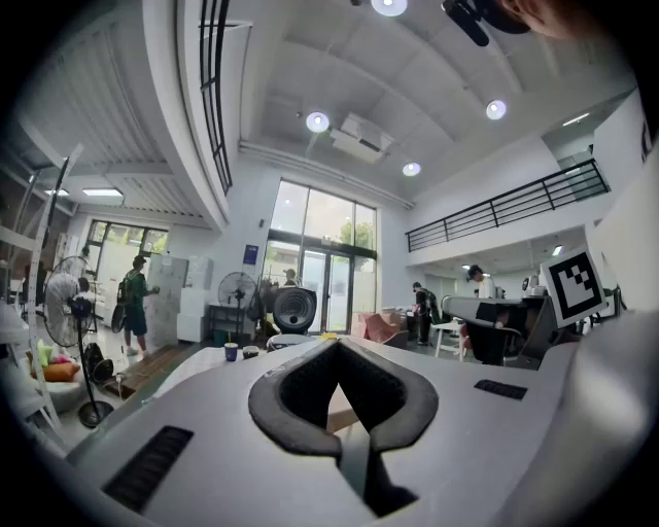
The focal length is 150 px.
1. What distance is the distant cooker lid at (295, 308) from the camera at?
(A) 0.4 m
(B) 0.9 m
(B) 0.9 m
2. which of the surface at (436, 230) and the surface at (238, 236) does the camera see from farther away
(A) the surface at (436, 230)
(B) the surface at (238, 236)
(A) the surface at (436, 230)
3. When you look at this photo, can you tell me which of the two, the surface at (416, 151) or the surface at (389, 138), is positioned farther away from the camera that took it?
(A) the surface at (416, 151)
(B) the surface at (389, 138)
(A) the surface at (416, 151)
